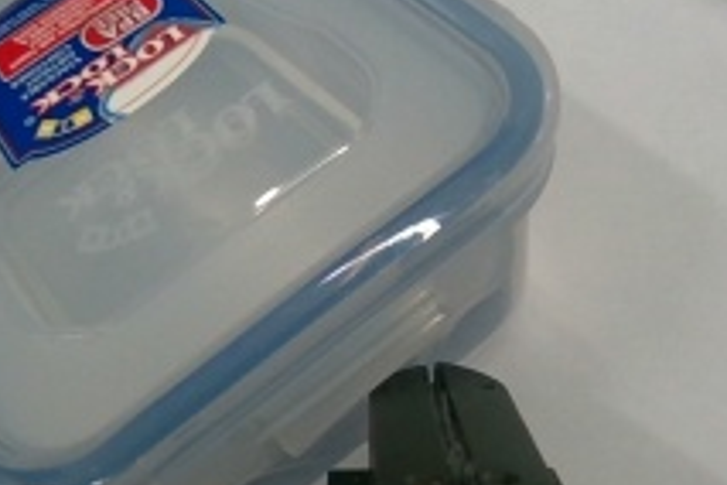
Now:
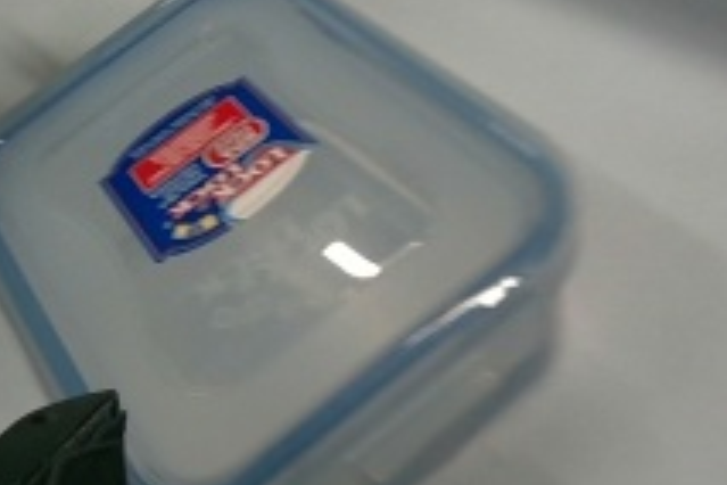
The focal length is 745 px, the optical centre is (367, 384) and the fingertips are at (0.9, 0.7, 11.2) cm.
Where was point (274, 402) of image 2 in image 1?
[162, 349]
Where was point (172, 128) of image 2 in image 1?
[43, 1]
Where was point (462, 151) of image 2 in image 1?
[406, 33]
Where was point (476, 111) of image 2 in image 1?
out of view
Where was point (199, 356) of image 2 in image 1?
[62, 289]
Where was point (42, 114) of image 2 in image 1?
out of view
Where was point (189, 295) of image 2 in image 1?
[52, 210]
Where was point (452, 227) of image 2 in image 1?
[395, 126]
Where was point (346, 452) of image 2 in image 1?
[250, 415]
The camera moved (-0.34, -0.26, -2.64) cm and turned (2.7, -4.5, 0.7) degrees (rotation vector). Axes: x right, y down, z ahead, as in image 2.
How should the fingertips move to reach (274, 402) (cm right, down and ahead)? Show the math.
Same point in image 1: (162, 349)
Lens distortion: small
With the camera's turn undone = (162, 349) rotated by (-2.7, 4.5, -0.7) degrees = (224, 387)
Shift in x = 224 - 274 = -50 px
Pixels from centre = 224 - 367 = -143 px
Depth = (focal length * move right - pixels from centre * move ahead) / shift = (745 * (-0.34) - (-143) * (-2.64)) / (-50) = (-253.3 - 377.52) / (-50) = -630.82 / (-50) = 12.6 cm
Right of the camera = (x - centre x) * depth / focal length = (274 - 367) * 12.6 / 745 = -1.6 cm
Down from the camera = (y - centre y) * depth / focal length = (402 - 384) * 12.6 / 745 = 0.3 cm
Offset = (right, down, depth) - fingertips = (-1.6, 0.3, 12.6) - (0.9, 0.7, 11.2) = (-2.5, -0.4, 1.4) cm
Would closing now pinch that exact spot? maybe
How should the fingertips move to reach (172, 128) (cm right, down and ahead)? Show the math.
Same point in image 1: (43, 1)
Lens distortion: small
With the camera's turn undone = (43, 1) rotated by (-2.7, 4.5, -0.7) degrees = (113, 58)
Shift in y = 58 - 128 = -70 px
Pixels from centre = 58 - 384 = -326 px
Depth = (focal length * move down - pixels from centre * move ahead) / shift = (745 * (-0.26) - (-326) * (-2.64)) / (-70) = (-193.7 - 860.64) / (-70) = -1054.34 / (-70) = 15.1 cm
Right of the camera = (x - centre x) * depth / focal length = (172 - 367) * 15.1 / 745 = -4.0 cm
Down from the camera = (y - centre y) * depth / focal length = (128 - 384) * 15.1 / 745 = -5.2 cm
Offset = (right, down, depth) - fingertips = (-4.0, -5.2, 15.1) - (0.9, 0.7, 11.2) = (-4.9, -5.9, 3.9) cm
Would closing now pinch that exact spot? no
